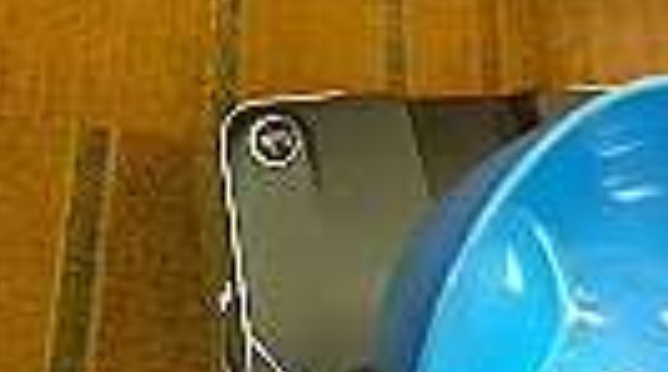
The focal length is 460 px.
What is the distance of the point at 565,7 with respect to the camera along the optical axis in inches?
43.86

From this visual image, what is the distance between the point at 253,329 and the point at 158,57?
0.534 meters

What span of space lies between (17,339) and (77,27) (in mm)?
496

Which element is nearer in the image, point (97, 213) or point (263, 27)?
point (97, 213)

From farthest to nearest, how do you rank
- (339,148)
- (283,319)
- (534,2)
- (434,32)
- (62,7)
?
(534,2) > (434,32) > (62,7) > (339,148) > (283,319)

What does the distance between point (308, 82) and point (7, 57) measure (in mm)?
496

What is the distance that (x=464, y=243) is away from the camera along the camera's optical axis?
16.4 centimetres

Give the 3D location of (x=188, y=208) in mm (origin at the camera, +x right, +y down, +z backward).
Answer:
(-239, 37, -732)

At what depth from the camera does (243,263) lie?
445mm

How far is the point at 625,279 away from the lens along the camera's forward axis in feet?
0.649

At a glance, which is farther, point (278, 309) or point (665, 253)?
point (278, 309)

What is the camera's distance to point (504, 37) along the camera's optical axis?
40.80 inches

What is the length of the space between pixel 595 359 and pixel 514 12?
1.021 metres

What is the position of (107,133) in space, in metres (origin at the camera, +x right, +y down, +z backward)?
(-0.365, -0.085, -0.712)

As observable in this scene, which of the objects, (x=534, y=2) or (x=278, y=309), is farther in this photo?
(x=534, y=2)

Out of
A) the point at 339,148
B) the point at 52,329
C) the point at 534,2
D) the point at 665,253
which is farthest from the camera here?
the point at 534,2

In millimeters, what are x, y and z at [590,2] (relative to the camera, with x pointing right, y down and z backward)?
(611, -440, -1145)

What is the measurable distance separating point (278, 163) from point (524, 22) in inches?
32.95

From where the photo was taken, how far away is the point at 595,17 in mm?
1142

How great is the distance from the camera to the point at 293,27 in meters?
0.863

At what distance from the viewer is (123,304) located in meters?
0.675

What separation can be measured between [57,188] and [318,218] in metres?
0.455

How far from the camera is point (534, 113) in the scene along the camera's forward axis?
0.629 metres
